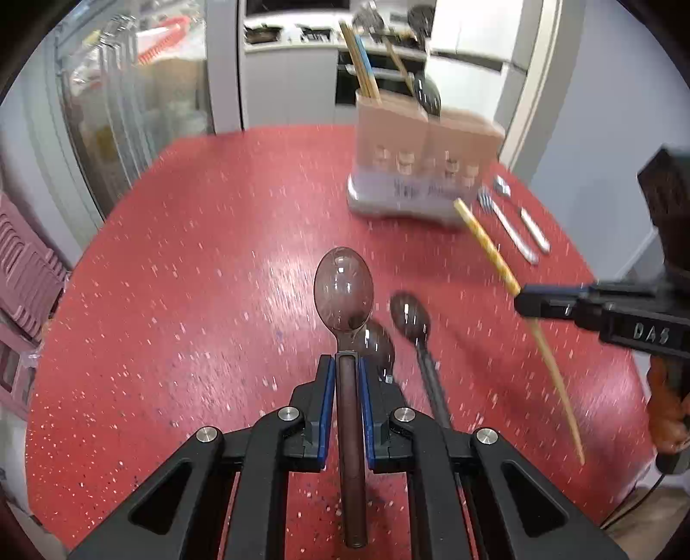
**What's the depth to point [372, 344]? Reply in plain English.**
From the lens, point [372, 344] is about 19.0 centimetres away.

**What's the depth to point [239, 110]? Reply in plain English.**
From the lens, point [239, 110] is about 45.3 centimetres away.

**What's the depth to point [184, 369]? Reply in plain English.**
From the lens, point [184, 369] is about 17.3 centimetres away.

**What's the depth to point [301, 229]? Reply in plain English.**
From the lens, point [301, 229] is about 27.4 centimetres away.

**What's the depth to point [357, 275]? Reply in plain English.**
From the lens, point [357, 275] is about 14.0 centimetres away.

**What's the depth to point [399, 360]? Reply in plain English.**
From the lens, point [399, 360] is about 19.4 centimetres away.

